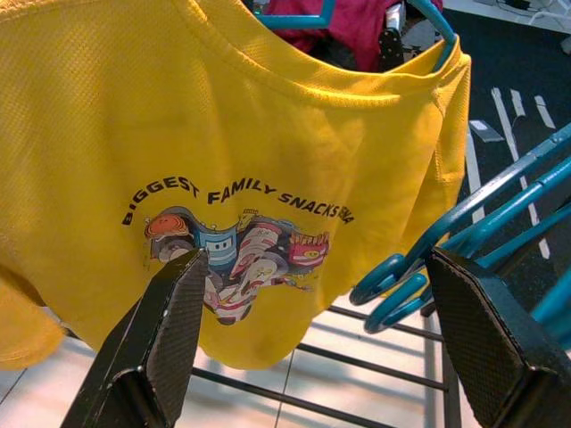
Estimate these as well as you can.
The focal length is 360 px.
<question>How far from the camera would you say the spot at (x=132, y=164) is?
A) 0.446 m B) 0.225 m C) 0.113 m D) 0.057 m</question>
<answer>B</answer>
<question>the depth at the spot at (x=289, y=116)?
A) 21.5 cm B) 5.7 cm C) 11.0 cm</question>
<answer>A</answer>
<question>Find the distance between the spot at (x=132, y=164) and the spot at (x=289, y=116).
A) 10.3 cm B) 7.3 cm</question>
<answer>A</answer>
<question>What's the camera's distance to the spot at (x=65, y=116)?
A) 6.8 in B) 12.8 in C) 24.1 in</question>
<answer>A</answer>
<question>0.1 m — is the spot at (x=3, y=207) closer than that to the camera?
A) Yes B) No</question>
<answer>B</answer>
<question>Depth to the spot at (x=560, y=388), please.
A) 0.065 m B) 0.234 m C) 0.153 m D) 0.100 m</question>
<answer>A</answer>
